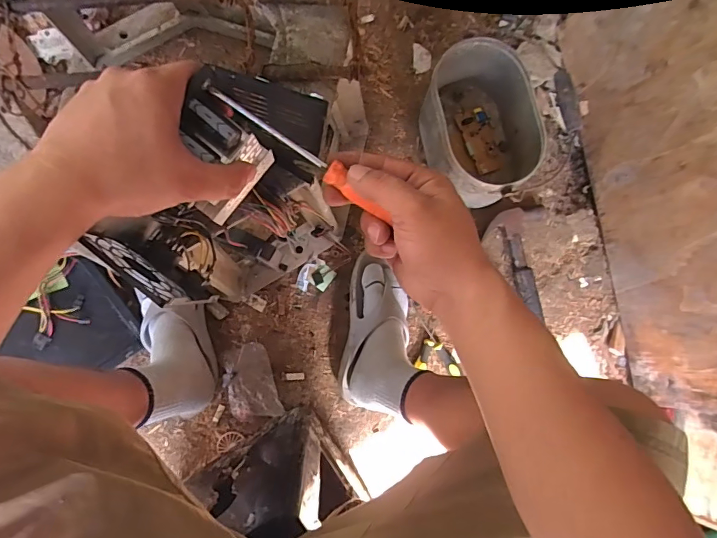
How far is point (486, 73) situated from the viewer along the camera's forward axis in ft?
2.530

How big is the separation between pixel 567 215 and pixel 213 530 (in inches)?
29.12

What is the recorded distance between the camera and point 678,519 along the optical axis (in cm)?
23.4

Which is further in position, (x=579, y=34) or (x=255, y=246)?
(x=579, y=34)

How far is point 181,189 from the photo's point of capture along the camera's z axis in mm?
273

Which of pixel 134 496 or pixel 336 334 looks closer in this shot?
pixel 134 496

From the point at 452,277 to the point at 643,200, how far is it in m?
0.659

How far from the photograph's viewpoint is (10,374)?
1.233 ft

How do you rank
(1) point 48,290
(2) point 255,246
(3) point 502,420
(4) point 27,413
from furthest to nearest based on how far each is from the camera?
(1) point 48,290
(2) point 255,246
(4) point 27,413
(3) point 502,420

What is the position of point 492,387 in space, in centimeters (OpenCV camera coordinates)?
(8.6, 7.7, 28.2)

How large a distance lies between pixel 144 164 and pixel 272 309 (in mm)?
544

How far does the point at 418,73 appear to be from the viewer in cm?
82.1

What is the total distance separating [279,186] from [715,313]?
692 millimetres

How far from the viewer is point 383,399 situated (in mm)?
647

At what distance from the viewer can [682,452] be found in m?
0.320

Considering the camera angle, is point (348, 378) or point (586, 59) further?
point (586, 59)

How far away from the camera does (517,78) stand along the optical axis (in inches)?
28.29

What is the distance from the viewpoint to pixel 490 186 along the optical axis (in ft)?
2.200

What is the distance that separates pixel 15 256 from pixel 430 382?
470 millimetres

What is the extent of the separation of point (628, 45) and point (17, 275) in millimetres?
920

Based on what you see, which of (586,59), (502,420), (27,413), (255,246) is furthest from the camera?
(586,59)

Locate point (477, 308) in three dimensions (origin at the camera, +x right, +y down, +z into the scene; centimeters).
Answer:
(7.5, 2.5, 27.8)

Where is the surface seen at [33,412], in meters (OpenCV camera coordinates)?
(-0.248, 0.109, 0.334)
